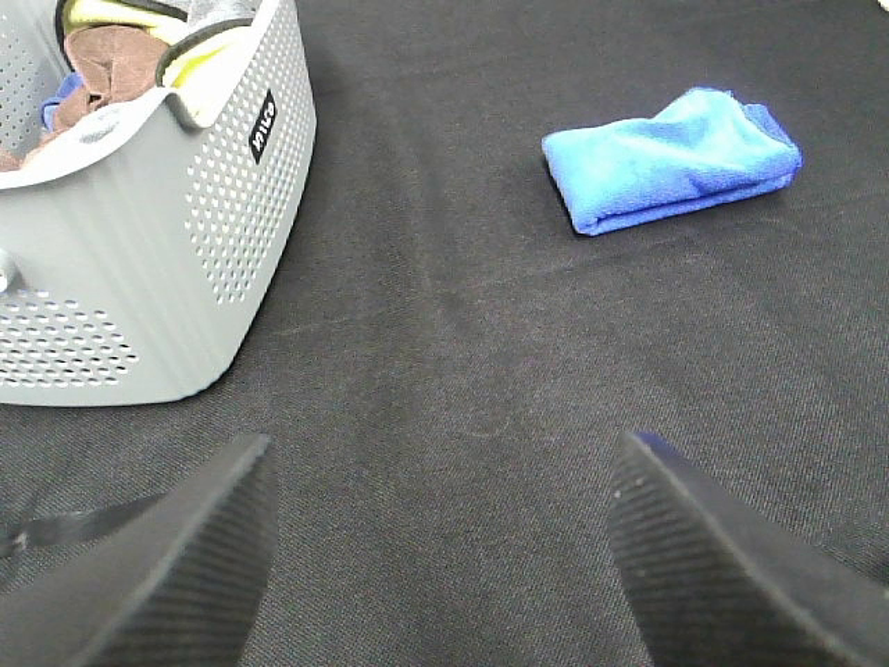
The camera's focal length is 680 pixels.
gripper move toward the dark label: 11.5 centimeters left / 1.5 centimeters up / 36.6 centimeters forward
